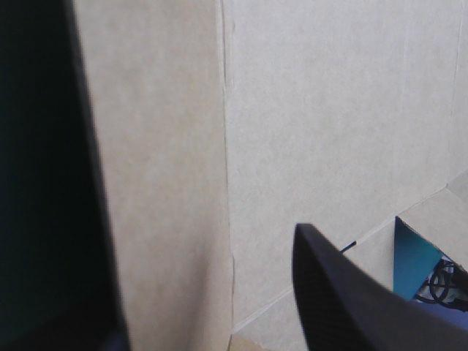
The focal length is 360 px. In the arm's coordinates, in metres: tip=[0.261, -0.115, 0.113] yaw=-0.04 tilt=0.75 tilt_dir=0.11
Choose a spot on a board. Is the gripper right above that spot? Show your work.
Board: pixel (307, 110)
Spot straight below the gripper: (165, 216)
Offset right in the picture ≈ 0.097 m
Offset up in the picture ≈ 0.034 m
Picture right, in the arm's axes = (cos(yaw), sin(yaw)) = (cos(-0.04), sin(-0.04)) = (0.999, -0.040)
Picture up, in the arm's axes = (-sin(yaw), cos(yaw)) = (0.040, 0.999)
Move = offset right × picture right + offset up × picture up = 0.097 × (0.999, -0.040) + 0.034 × (0.040, 0.999) = (0.098, 0.030) m
Target = tip + move = (0.261, -0.115) + (0.098, 0.030) = (0.359, -0.085) m
Length of the move = √(0.098² + 0.030²) = 0.102 m
Lined up (within 0.02 m)? 0.102 ≥ 0.02, so no
